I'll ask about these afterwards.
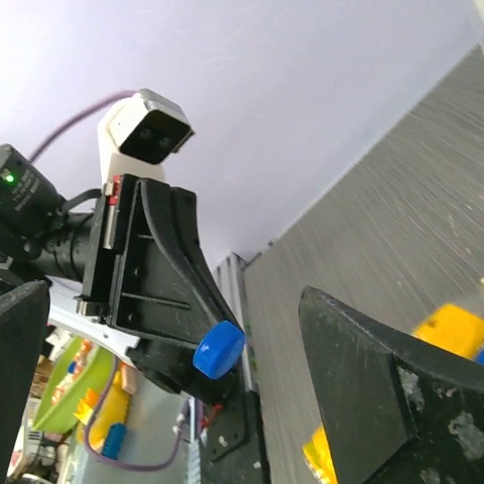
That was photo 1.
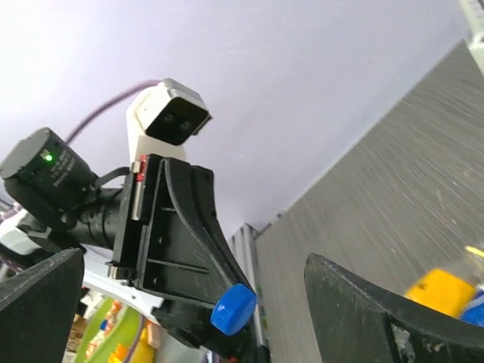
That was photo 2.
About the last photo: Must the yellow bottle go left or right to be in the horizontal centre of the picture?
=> left
